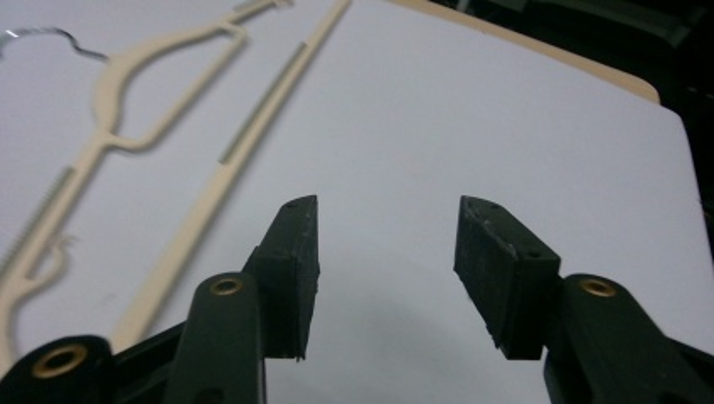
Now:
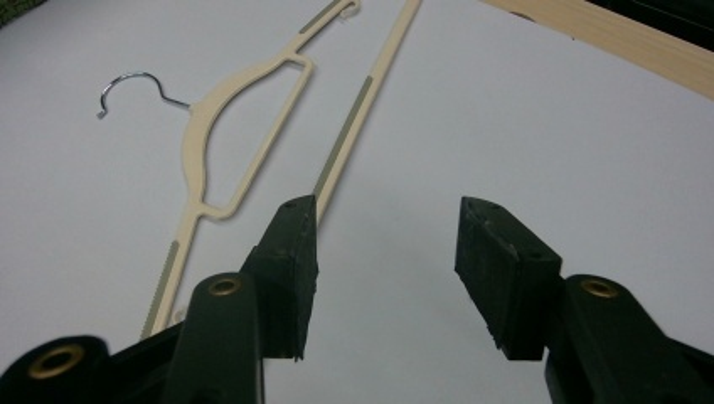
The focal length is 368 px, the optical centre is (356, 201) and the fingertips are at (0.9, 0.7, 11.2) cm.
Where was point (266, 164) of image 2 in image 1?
[191, 107]
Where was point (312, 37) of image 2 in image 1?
[246, 17]
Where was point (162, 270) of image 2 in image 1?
[46, 192]
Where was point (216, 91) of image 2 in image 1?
[140, 48]
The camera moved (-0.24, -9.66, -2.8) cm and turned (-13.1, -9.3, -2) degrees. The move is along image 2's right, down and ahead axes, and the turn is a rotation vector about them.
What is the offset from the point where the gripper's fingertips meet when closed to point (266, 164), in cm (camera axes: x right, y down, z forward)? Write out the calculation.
Same point in image 1: (191, 107)
Lens distortion: small
With the camera's turn undone = (191, 107) rotated by (13.1, 9.3, 2) degrees = (252, 14)
Shift in y = 14 − 164 = -150 px
Pixels from centre = 14 − 201 = -187 px
Depth = (focal length × move down − pixels from centre × move ahead) / shift = (368 × (-9.66) − (-187) × (-2.8)) / (-150) = (-3554.88 − 523.6) / (-150) = -4078.48 / (-150) = 27.2 cm
Right of the camera = (x − centre x) × depth / focal length = (266 − 356) × 27.2 / 368 = -6.7 cm
Down from the camera = (y − centre y) × depth / focal length = (164 − 201) × 27.2 / 368 = -2.7 cm
From the fingertips = (right, down, depth) − fingertips = (-6.7, -2.7, 27.2) − (0.9, 0.7, 11.2) = (-7.6, -3.4, 16.0) cm
Is that point where the fingertips would close? no
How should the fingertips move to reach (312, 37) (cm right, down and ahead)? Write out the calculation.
Same point in image 1: (246, 17)
Lens distortion: small
With the camera's turn undone = (246, 17) rotated by (13.1, 9.3, 2) degrees = (305, -98)
Shift in y = -98 − 37 = -135 px
Pixels from centre = -98 − 201 = -299 px
Depth = (focal length × move down − pixels from centre × move ahead) / shift = (368 × (-9.66) − (-299) × (-2.8)) / (-135) = (-3554.88 − 837.2) / (-135) = -4392.08 / (-135) = 32.5 cm
Right of the camera = (x − centre x) × depth / focal length = (312 − 356) × 32.5 / 368 = -3.9 cm
Down from the camera = (y − centre y) × depth / focal length = (37 − 201) × 32.5 / 368 = -14.5 cm
From the fingertips = (right, down, depth) − fingertips = (-3.9, -14.5, 32.5) − (0.9, 0.7, 11.2) = (-4.8, -15.2, 21.3) cm
Is that point where the fingertips would close? no
